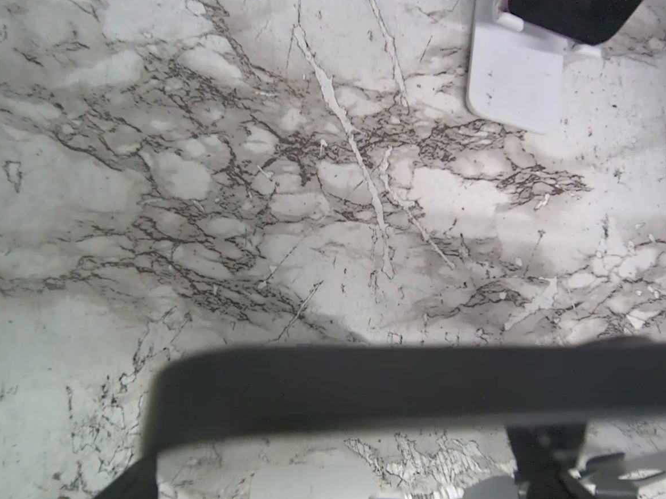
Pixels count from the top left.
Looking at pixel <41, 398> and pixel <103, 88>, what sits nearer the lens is pixel <41, 398>.
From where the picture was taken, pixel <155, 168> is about 211 millimeters away.
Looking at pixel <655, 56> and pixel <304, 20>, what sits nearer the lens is pixel <304, 20>.
